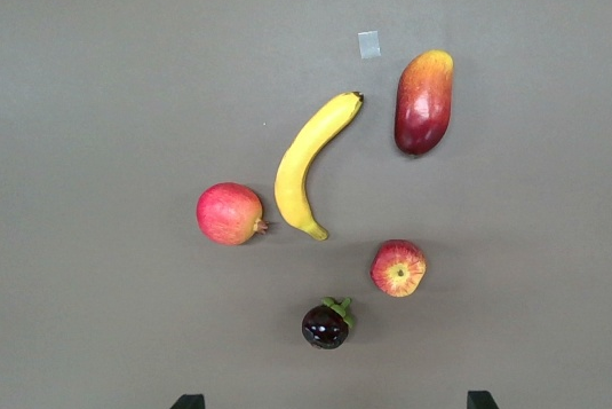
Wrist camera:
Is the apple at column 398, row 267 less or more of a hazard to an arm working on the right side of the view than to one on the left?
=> more
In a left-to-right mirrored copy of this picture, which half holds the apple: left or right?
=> left
